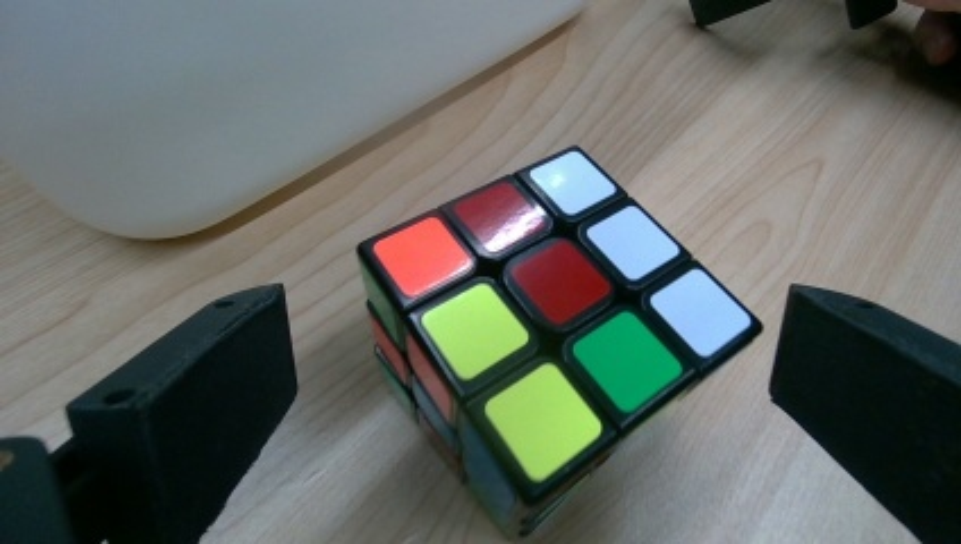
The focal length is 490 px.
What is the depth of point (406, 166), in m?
0.183
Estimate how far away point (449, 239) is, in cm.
9.5
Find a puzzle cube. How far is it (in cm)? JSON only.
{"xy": [551, 316], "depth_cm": 8.8}
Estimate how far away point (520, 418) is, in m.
0.078
